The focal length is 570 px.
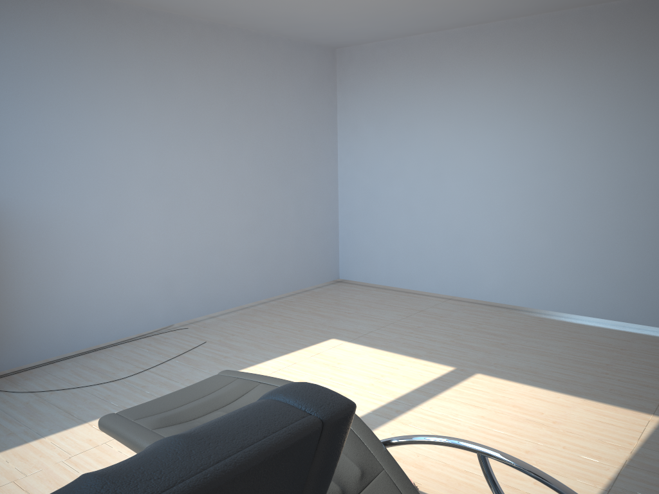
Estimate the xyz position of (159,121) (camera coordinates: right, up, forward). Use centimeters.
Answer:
(-155, 114, 521)

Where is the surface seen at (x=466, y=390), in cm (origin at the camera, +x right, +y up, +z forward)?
(95, -99, 394)

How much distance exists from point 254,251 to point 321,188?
4.32ft

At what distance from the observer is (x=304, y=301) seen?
646cm

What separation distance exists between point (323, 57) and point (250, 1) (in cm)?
209

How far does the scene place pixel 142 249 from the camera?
5182 mm

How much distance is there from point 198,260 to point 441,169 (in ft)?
9.23

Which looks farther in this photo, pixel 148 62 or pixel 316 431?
pixel 148 62

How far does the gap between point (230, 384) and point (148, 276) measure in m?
3.20

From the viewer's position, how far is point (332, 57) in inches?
275

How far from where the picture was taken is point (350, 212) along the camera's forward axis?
723 centimetres

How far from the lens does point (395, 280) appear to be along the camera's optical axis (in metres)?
6.93

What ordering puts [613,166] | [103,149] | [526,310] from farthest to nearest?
[526,310] > [613,166] > [103,149]

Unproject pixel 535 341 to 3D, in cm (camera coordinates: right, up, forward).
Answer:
(178, -82, 495)

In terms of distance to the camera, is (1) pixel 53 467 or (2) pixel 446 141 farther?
(2) pixel 446 141

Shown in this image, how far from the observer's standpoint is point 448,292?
6.48 m

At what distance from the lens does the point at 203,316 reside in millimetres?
5787

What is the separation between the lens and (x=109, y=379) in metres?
4.26

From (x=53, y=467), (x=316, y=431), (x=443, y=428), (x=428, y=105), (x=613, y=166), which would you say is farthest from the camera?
(x=428, y=105)

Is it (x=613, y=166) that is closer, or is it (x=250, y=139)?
(x=613, y=166)

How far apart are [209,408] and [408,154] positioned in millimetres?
4929

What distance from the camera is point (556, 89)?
5.46m

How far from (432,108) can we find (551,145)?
54.5 inches
